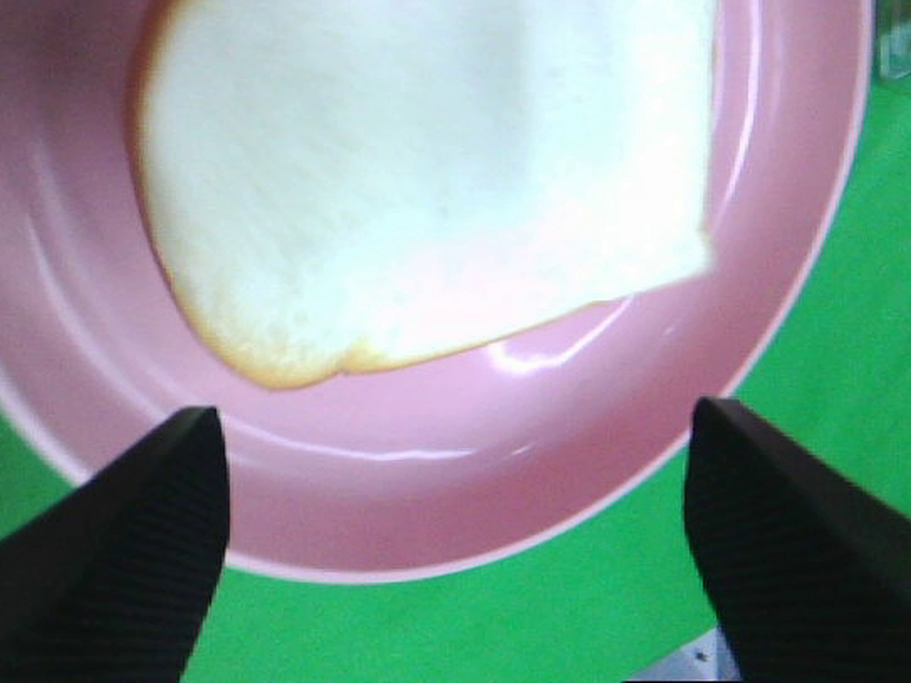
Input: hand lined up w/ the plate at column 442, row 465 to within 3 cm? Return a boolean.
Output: false
